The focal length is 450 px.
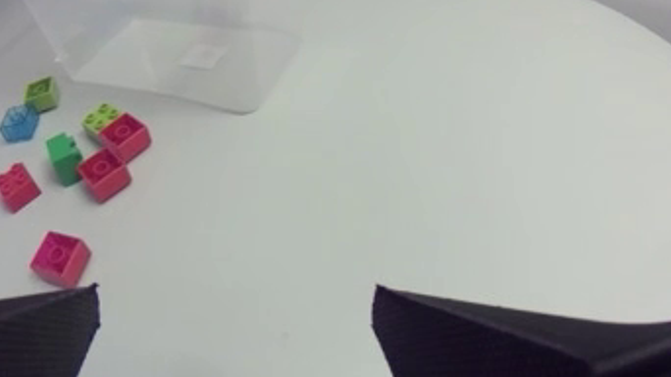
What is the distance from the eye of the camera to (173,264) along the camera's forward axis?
28.3cm

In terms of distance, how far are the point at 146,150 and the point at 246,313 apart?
0.173 meters

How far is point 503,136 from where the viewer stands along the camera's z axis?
371 millimetres

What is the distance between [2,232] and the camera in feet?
0.948

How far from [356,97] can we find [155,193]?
193mm

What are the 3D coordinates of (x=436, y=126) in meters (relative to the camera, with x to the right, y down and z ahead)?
(0.088, -0.052, 0.375)

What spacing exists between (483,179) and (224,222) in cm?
20.0

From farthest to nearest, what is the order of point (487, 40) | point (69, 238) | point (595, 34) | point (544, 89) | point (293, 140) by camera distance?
1. point (595, 34)
2. point (487, 40)
3. point (544, 89)
4. point (293, 140)
5. point (69, 238)

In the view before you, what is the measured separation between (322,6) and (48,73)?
33.7 cm

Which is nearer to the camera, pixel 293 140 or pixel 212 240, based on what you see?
pixel 212 240

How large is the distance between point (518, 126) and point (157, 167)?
12.38 inches

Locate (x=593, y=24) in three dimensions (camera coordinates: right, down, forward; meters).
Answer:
(0.372, -0.219, 0.519)

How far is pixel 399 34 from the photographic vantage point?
1.528 ft

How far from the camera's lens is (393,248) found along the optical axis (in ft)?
0.981

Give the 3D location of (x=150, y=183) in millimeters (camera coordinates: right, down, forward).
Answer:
(-144, -4, 328)

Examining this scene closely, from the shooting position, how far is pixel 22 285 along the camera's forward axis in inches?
10.31

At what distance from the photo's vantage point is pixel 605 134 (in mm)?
380

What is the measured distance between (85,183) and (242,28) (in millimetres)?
178

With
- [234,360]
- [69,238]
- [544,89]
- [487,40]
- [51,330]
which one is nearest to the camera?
[51,330]

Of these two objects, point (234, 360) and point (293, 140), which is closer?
point (234, 360)

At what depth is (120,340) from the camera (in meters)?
0.246

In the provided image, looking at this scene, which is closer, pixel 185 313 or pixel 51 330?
pixel 51 330

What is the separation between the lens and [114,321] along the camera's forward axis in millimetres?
254
